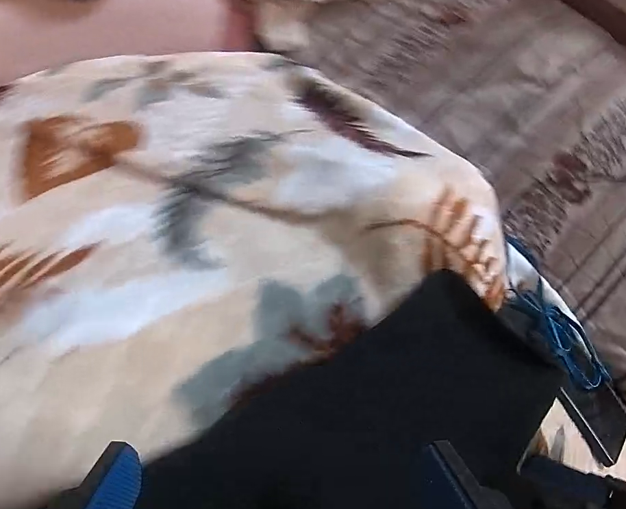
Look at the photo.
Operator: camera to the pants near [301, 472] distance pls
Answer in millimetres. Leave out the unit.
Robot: 161
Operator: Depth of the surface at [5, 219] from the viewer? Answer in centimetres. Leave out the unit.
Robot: 23.1
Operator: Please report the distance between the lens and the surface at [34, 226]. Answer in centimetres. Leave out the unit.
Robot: 23.5
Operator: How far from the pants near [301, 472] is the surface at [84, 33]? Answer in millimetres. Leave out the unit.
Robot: 534
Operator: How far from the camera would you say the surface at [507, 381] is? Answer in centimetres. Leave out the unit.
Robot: 22.2
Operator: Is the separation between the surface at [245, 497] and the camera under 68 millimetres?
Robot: Nope.
